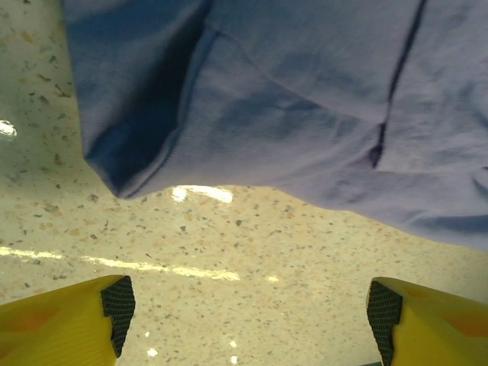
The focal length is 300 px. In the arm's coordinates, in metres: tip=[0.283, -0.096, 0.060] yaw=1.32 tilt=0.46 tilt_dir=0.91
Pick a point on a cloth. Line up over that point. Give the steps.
Cloth: at (348, 104)
Going straight down, the gripper lands at: (201, 199)
Error right in the picture ≈ 0.066 m
Error up in the picture ≈ 0.034 m
Picture right, in the arm's axes = (cos(yaw), sin(yaw)) = (cos(1.32), sin(1.32)) = (0.248, 0.969)
Picture up, in the arm's axes = (-sin(yaw), cos(yaw)) = (-0.969, 0.248)
Move = error right · picture right + error up · picture up = 0.066 · (0.248, 0.969) + 0.034 · (-0.969, 0.248) = (-0.017, 0.072) m
New position = tip + move = (0.283, -0.096) + (-0.017, 0.072) = (0.266, -0.024) m
Distance to move = √((-0.017)² + 0.072²) = 0.074 m
Lined up before moving (within 0.02 m)? 0.074 ≥ 0.02, so no
